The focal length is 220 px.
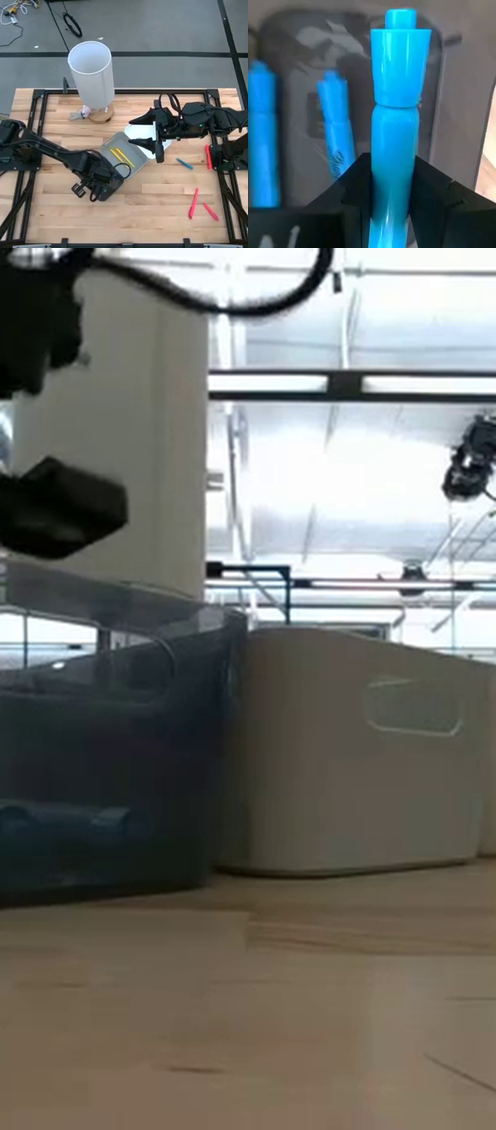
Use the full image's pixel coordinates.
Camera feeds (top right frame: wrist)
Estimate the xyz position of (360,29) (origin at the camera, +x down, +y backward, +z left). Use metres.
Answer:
(-0.059, -0.141, 0.008)

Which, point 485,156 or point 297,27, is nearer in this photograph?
point 297,27

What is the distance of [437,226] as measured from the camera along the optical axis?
6.5 cm

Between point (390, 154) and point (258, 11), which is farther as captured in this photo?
point (258, 11)

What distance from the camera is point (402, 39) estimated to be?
68mm

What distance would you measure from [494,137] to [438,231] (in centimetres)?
11.9

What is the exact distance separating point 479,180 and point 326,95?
0.415ft

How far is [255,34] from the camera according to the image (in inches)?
5.49

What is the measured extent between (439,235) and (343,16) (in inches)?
5.13

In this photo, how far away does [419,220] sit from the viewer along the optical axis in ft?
0.26

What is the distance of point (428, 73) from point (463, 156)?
0.06 m

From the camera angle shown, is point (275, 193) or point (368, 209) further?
point (275, 193)

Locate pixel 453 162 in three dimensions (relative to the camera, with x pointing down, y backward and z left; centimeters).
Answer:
(2.8, -16.0, -5.8)

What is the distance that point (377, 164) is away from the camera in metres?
0.08

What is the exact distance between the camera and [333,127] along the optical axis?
0.14 m

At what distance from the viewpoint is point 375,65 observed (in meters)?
0.08

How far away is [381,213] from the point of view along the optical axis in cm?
8.6
